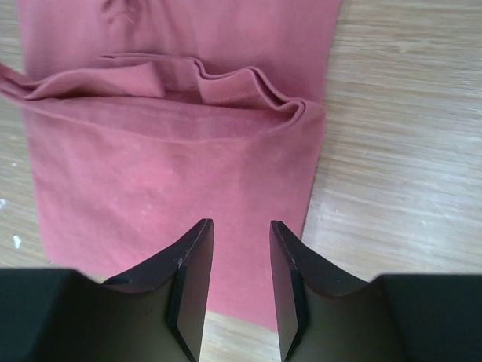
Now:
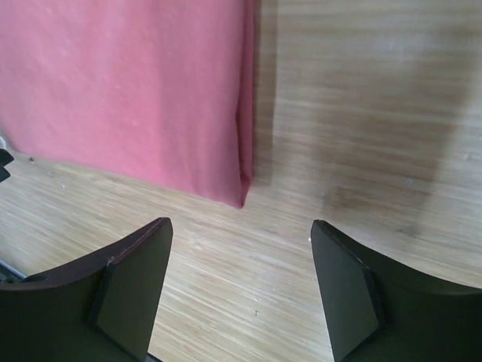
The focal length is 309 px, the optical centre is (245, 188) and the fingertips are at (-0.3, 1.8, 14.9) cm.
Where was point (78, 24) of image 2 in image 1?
[164, 198]
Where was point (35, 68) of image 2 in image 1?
[104, 211]
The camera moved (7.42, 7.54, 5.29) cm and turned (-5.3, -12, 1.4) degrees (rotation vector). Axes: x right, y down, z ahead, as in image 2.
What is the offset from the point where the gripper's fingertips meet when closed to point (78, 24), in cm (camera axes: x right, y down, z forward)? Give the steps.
Match in image 1: (164, 198)
Lens distortion: small
With the camera's turn undone = (164, 198) rotated by (5.3, 12, -1.4) degrees = (230, 171)
Parallax in x = 230 - 78 = 152 px
Pixels from centre = 230 - 245 = -15 px
Depth = (focal length · move right - pixels from centre · move ahead) / parallax = (309 · 7.42 - (-15) · 5.29) / 152 = (2292.78 - (-79.35)) / 152 = 2372.13 / 152 = 15.6 cm
Right of the camera = (x - centre x) · depth / focal length = (78 - 245) · 15.6 / 309 = -8.4 cm
Down from the camera = (y - centre y) · depth / focal length = (24 - 188) · 15.6 / 309 = -8.3 cm
From the fingertips = (right, down, depth) - fingertips = (-8.4, -8.3, 15.6) - (-0.3, 1.8, 14.9) = (-8.1, -10.1, 0.7) cm
Between the fingers? no
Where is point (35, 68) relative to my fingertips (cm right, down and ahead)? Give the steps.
Match in image 1: (104, 211)
Lens distortion: small
With the camera's turn undone = (104, 211) rotated by (5.3, 12, -1.4) degrees = (177, 184)
Parallax in x = 177 - 35 = 142 px
Pixels from centre = 177 - 245 = -68 px
Depth = (focal length · move right - pixels from centre · move ahead) / parallax = (309 · 7.42 - (-68) · 5.29) / 142 = (2292.78 - (-359.72)) / 142 = 2652.5 / 142 = 18.7 cm
Right of the camera ≈ -12.9 cm
Down from the camera ≈ -7.4 cm
From the fingertips = (right, down, depth) - fingertips = (-12.9, -7.4, 18.7) - (-0.3, 1.8, 14.9) = (-12.6, -9.2, 3.8) cm
Between the fingers? no
